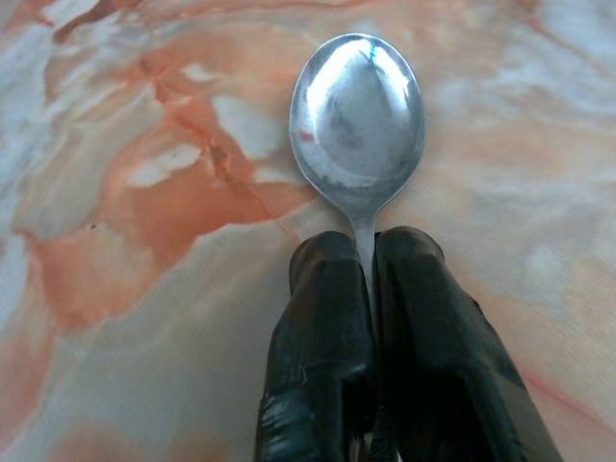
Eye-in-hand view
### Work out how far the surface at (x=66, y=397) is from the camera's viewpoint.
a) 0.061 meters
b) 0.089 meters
b

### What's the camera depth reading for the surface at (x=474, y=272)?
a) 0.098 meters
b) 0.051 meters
a

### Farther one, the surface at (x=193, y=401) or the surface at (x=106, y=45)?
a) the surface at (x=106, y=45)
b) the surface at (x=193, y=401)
a

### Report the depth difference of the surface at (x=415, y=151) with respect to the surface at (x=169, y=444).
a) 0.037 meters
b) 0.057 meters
a

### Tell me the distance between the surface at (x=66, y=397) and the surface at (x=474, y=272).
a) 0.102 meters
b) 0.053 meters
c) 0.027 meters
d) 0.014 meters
a

